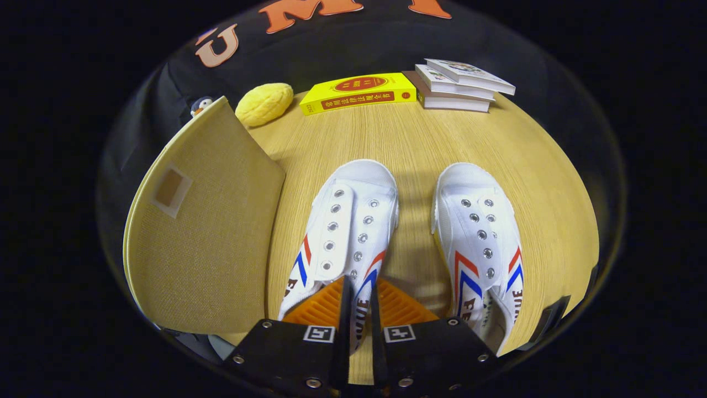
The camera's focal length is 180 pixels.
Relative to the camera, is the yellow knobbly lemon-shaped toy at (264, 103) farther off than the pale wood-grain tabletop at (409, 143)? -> yes
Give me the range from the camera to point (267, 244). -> 20.5 cm
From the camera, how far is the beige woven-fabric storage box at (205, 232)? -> 11.3 cm
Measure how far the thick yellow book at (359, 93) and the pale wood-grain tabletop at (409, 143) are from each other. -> 19.6 cm
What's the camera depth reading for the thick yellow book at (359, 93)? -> 31.9 cm
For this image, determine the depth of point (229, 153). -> 15.1 cm
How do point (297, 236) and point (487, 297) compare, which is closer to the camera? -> point (487, 297)
